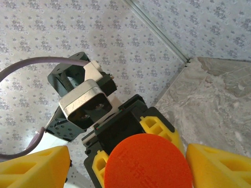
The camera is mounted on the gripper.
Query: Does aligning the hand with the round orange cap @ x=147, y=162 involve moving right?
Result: Yes
